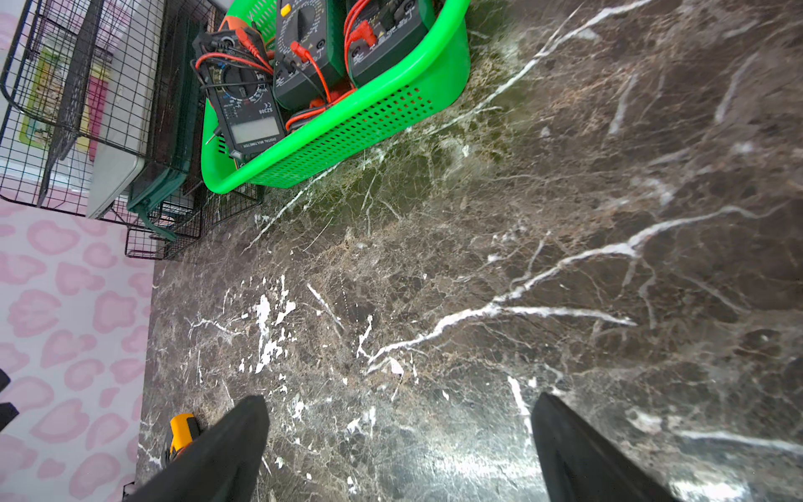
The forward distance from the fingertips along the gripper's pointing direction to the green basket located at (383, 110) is 0.223 m.
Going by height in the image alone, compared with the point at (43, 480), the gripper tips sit higher.
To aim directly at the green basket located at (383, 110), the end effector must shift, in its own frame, up.
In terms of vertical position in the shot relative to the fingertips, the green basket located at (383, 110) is further up.
